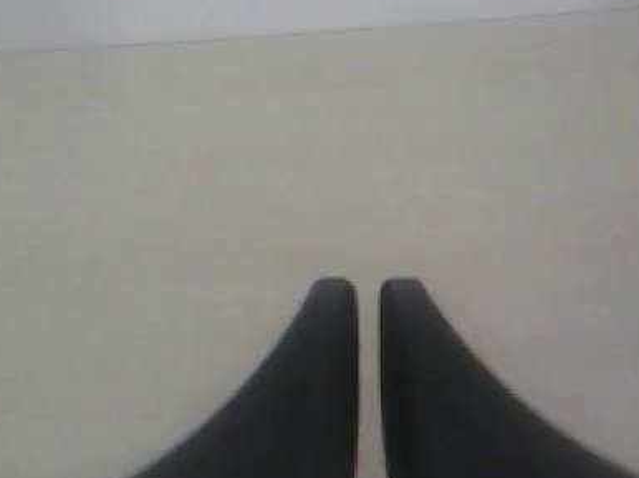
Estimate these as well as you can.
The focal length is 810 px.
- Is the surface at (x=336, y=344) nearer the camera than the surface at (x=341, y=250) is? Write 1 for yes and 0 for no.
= 1
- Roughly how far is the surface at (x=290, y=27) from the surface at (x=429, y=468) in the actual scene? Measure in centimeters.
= 57.5
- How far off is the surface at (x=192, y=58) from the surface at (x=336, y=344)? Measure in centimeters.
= 54.6
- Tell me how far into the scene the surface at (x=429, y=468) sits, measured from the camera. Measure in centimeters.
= 7.1
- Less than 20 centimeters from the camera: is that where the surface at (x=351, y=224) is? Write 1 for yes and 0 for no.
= 0
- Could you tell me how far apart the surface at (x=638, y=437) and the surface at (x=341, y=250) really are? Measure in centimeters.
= 16.6
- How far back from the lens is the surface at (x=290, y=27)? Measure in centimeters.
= 61.6
